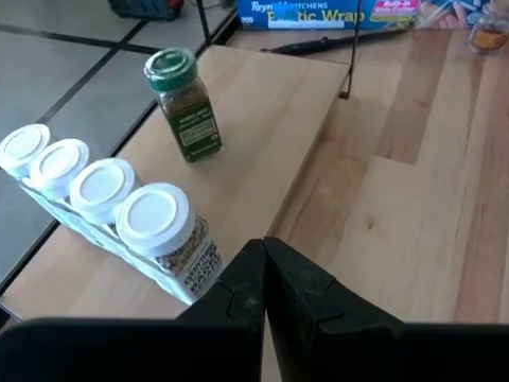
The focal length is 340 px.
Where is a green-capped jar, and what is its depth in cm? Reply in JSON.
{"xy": [170, 69], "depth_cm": 27.7}
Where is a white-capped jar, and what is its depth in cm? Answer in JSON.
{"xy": [163, 231], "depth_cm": 19.1}
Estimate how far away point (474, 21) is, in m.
0.457
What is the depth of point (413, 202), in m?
0.338
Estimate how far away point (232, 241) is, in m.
0.300
